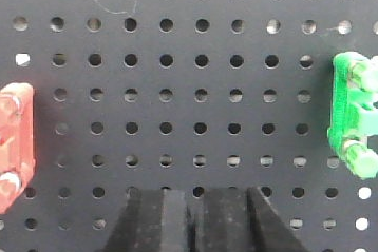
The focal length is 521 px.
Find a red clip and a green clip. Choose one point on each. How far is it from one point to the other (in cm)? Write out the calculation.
Red clip: at (7, 150), depth ~ 20.5 cm
Green clip: at (357, 116), depth ~ 21.0 cm
Difference in the image plane ~ 13.9 cm
Depth difference = 21.0 - 20.5 = 0.5 cm
Straight-line distance = sqrt(difference in the image plane**2 + depth difference**2) = sqrt(13.9**2 + 0.5**2) = 13.9 cm
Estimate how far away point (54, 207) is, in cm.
25.1
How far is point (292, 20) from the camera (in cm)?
23.8
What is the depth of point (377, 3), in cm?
23.7
